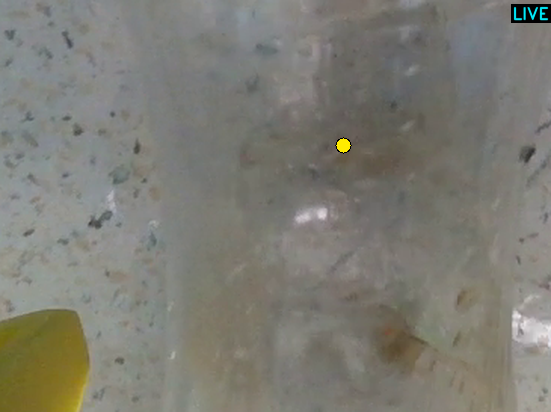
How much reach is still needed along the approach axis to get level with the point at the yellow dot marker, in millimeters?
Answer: 38
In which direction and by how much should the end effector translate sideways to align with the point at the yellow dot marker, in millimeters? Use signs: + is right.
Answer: +4
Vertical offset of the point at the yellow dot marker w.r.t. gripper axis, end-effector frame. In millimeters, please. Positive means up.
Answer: +16
